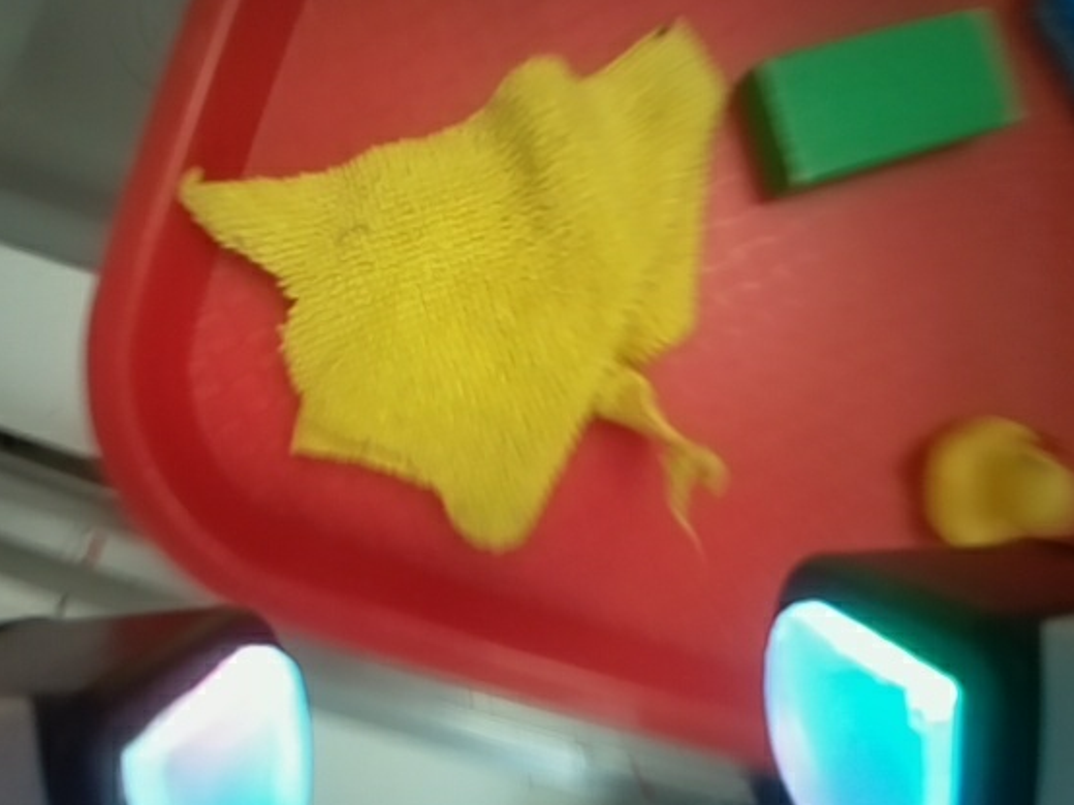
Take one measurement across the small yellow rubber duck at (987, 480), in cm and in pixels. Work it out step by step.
Physical span ≈ 3.2 cm
Edges: (921, 490), (1071, 469)
Span in pixels = √((1071 − 921)² + (490 − 469)²) = 151 px
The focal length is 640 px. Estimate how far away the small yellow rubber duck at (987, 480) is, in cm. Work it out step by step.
Depth = focal length × physical span / span in pixels = 640 × 3.2 / 151 = 13.6 cm
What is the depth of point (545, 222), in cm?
12.0
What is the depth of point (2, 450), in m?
0.142
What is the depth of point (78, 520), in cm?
13.9
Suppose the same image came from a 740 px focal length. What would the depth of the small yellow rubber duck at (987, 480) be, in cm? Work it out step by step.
Depth = focal length × physical span / span in pixels = 740 × 3.2 / 151 = 15.7 cm
